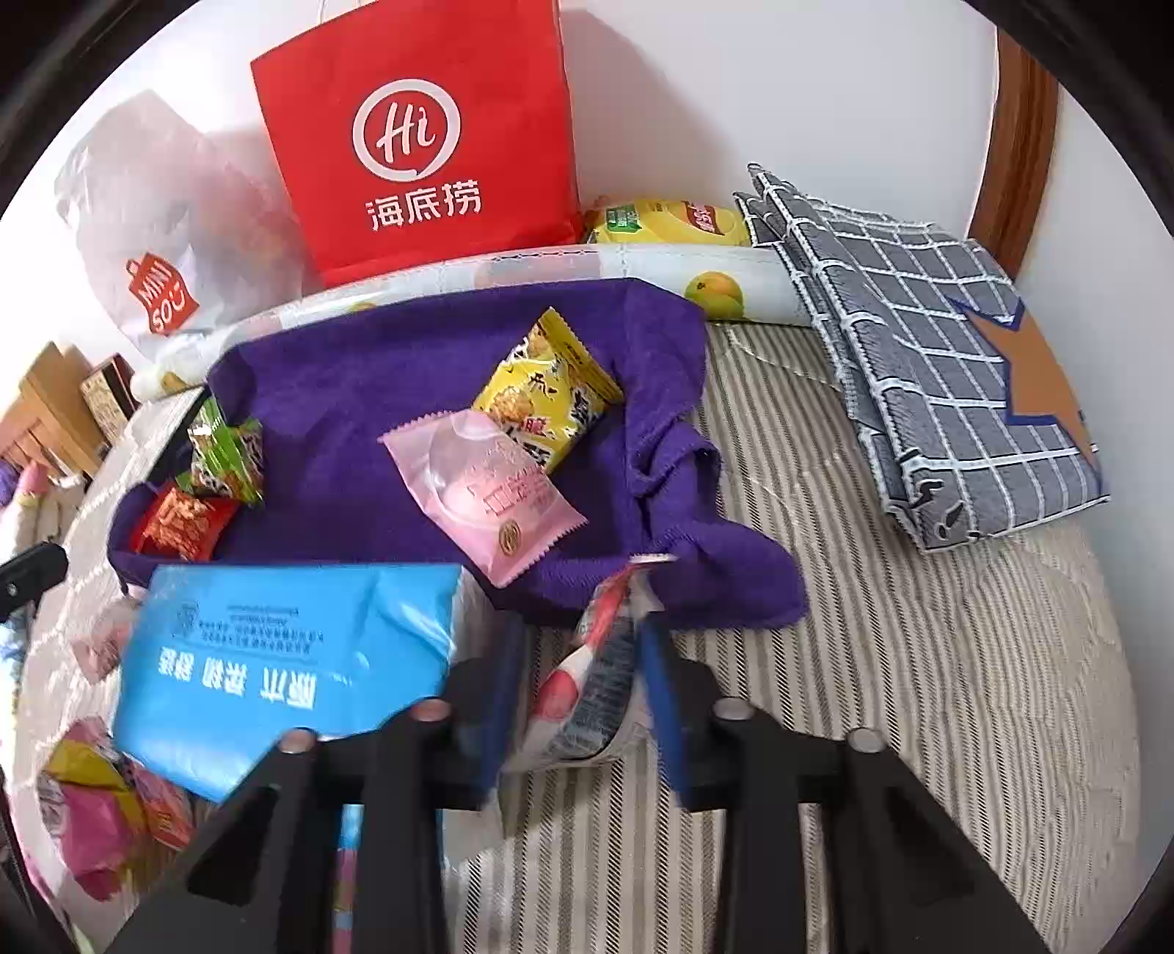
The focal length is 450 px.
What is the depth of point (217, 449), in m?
0.187
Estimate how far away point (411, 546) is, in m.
0.193
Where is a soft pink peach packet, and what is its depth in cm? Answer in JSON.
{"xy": [467, 475], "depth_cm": 15.0}
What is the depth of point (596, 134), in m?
0.298
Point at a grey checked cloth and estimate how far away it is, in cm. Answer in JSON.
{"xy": [886, 289], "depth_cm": 23.8}
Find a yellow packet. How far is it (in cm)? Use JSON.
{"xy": [548, 392], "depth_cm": 18.4}
